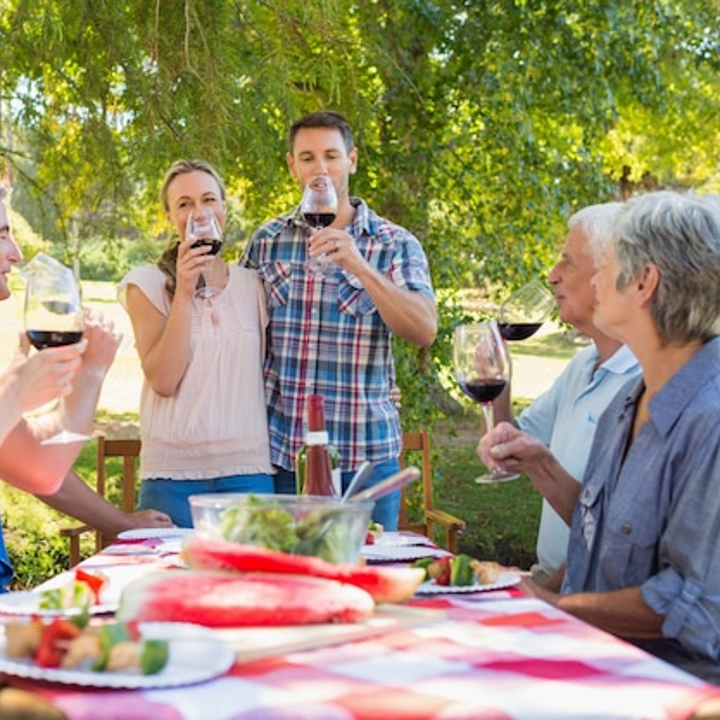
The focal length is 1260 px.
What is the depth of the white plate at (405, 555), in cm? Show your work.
Edges: (361, 554), (447, 554)
True size ≈ 18.3 cm
Size in the image = 447 - 361 = 86 px
Depth = focal length × true size / size in the image = 1260 × 18.3 / 86 = 268.1 cm
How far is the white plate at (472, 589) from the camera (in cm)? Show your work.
Edges: (417, 589), (520, 580)
True size ≈ 18.7 cm
Size in the image = √((520 - 417)² + (589 - 580)²) = 103 px
Depth = focal length × true size / size in the image = 1260 × 18.7 / 103 = 228.8 cm
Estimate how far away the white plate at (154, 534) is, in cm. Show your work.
Edges: (117, 535), (191, 532)
True size ≈ 18.0 cm
Size in the image = √((191 - 117)² + (535 - 532)²) = 74 px
Depth = focal length × true size / size in the image = 1260 × 18.0 / 74 = 306.5 cm
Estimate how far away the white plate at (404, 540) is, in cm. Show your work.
Edges: (374, 541), (434, 542)
True size ≈ 14.2 cm
Size in the image = √((434 - 374)² + (542 - 541)²) = 60 px
Depth = focal length × true size / size in the image = 1260 × 14.2 / 60 = 298.2 cm
